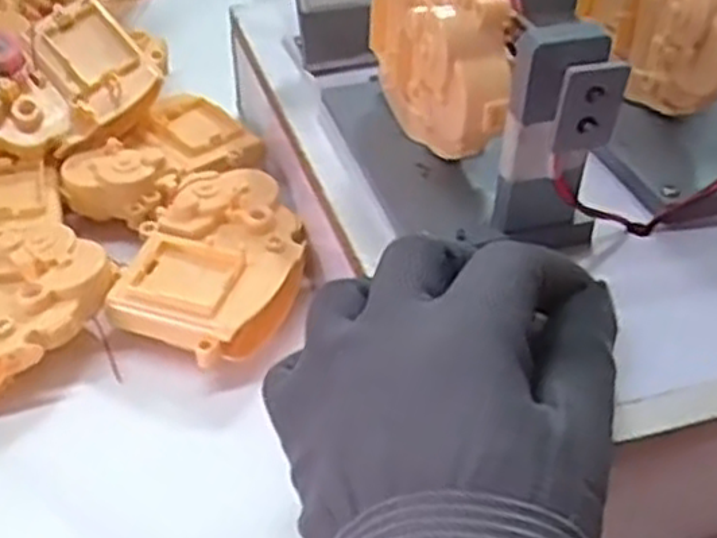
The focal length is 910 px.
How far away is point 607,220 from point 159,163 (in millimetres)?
214

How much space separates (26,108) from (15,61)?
0.025 m

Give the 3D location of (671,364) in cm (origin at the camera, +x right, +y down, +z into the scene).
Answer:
(9.9, 3.0, 29.5)

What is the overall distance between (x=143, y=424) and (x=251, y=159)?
0.161 m

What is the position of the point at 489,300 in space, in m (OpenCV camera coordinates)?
(0.036, 0.008, 0.254)

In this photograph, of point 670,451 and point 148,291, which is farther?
point 148,291

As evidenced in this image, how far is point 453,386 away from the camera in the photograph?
0.235 metres

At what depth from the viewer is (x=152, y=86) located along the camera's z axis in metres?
0.468

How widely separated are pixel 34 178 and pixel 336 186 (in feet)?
0.528

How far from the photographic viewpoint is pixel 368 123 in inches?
15.19

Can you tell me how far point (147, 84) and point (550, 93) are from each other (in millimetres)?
245

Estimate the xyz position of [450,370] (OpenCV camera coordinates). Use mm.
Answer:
(24, 26, 239)

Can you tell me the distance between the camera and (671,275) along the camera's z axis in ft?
1.084

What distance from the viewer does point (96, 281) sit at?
0.375 meters

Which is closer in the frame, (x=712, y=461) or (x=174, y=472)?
(x=712, y=461)

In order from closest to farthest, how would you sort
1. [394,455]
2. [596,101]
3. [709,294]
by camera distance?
[394,455], [596,101], [709,294]

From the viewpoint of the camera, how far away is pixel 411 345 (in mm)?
249

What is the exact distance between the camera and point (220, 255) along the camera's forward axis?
0.387 meters

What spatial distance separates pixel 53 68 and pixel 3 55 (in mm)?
27

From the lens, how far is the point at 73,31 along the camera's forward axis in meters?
0.455

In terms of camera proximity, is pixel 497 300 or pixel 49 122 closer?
pixel 497 300

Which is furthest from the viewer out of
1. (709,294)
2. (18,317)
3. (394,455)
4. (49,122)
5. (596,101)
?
(49,122)

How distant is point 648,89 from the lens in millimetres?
391
